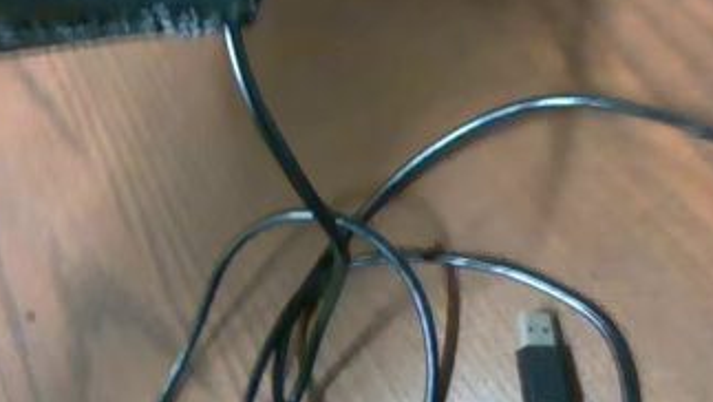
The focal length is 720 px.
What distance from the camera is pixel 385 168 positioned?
0.953 feet

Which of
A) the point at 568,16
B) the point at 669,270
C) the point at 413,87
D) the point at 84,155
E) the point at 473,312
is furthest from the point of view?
the point at 84,155

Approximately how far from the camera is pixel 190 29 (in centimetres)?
17.2

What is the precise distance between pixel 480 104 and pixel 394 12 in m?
0.063

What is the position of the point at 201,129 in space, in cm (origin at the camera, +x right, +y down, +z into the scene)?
(-6.9, -3.2, 34.2)

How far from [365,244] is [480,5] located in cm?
10.8

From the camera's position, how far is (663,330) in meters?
0.220

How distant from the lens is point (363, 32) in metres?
0.319

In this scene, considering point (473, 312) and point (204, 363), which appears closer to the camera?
point (473, 312)

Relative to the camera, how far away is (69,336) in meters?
0.337

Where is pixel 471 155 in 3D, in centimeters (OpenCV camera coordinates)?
(4.5, -1.7, 27.5)

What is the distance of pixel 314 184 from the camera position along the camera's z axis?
0.303 meters

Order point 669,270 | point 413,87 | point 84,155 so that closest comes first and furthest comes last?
point 669,270
point 413,87
point 84,155

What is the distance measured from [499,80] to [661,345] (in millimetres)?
119

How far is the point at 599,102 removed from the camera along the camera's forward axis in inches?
10.09

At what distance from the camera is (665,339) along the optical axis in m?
0.219

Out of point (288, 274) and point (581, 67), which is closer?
point (581, 67)

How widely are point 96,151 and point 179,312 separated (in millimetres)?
103

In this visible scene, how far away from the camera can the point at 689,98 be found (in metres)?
0.243

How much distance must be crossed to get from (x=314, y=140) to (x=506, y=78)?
0.278 ft

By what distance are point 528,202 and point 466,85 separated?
0.057 metres

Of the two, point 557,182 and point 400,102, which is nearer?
point 557,182

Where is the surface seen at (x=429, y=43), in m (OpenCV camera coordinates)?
(0.031, -0.065, 0.301)
